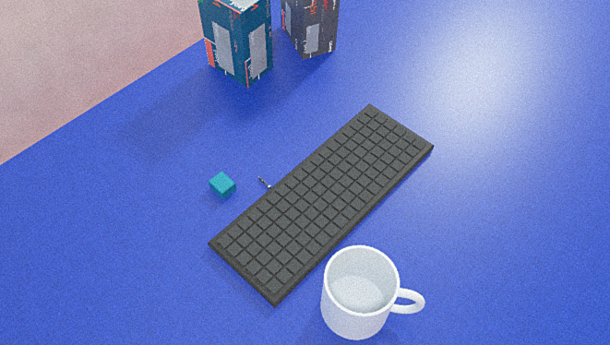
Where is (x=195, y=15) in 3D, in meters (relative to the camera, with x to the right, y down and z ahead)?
(-0.296, -0.425, 1.348)

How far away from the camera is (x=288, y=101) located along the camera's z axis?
857mm

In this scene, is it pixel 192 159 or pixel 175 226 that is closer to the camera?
pixel 175 226

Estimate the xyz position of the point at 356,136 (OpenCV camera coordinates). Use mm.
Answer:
(82, -56, 794)

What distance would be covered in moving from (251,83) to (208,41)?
0.102 m

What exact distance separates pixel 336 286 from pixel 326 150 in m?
0.217

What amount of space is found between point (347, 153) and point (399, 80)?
0.204 m

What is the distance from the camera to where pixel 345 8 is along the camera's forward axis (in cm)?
100.4

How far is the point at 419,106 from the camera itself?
85.7 centimetres

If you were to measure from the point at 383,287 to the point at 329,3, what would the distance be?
0.476m

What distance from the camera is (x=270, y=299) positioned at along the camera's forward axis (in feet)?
2.103

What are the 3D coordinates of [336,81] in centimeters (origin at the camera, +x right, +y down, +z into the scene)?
(5.5, -16.0, 88.7)

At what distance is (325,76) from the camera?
89.4 cm

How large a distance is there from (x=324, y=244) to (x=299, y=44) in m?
0.399

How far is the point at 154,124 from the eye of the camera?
2.695ft

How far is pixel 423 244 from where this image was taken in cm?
70.6

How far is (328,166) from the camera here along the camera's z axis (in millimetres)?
760

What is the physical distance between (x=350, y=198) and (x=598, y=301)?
350 millimetres

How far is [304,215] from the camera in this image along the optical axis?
2.340 feet
